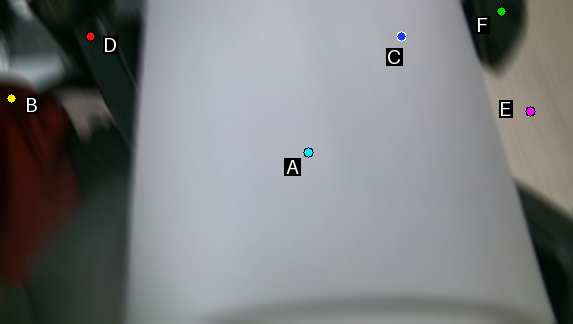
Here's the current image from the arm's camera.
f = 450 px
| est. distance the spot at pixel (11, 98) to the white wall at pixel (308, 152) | 29 cm |
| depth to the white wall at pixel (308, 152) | 6 cm |
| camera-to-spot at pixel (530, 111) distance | 16 cm |
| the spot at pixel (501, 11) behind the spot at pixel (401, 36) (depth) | 3 cm |
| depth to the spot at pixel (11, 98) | 29 cm |
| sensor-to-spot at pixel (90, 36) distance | 10 cm |
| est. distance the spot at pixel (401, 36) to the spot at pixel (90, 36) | 7 cm |
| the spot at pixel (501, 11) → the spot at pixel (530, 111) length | 7 cm |
